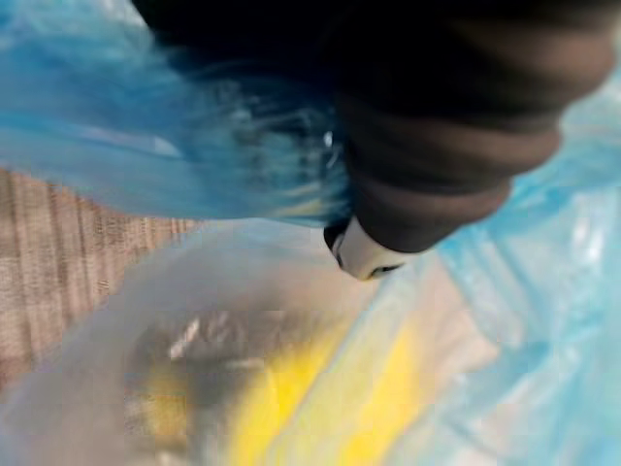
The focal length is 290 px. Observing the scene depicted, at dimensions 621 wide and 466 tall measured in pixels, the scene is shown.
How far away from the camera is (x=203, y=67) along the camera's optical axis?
0.295 feet

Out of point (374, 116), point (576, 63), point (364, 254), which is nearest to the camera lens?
point (576, 63)

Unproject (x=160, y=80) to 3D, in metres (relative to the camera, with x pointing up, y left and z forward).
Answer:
(0.054, 0.053, 0.098)

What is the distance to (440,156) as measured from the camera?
6.5cm

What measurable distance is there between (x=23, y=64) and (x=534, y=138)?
15.7 centimetres

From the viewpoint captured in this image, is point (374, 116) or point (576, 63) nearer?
point (576, 63)

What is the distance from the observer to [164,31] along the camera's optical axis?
0.290 ft

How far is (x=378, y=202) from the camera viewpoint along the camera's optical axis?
0.264 feet

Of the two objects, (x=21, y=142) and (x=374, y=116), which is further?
(x=21, y=142)

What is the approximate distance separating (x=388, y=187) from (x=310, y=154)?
0.03 metres

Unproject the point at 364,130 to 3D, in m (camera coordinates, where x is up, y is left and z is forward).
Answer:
(0.027, -0.011, 0.071)

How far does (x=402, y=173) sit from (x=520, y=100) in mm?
26

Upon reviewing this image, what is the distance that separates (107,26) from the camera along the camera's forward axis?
0.336 feet

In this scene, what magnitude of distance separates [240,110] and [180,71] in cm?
2.2

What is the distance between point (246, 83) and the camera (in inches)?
3.45

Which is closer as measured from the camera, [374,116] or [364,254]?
[374,116]

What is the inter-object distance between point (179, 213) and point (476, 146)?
0.464ft

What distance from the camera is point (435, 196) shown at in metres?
0.07

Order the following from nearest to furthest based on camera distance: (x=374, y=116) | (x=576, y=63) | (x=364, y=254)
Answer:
(x=576, y=63) → (x=374, y=116) → (x=364, y=254)

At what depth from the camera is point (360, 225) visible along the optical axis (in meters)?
0.09

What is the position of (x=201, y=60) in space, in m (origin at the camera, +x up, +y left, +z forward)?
(0.054, 0.036, 0.089)

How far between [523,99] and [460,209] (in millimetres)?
31

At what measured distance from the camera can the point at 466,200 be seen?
2.99 inches
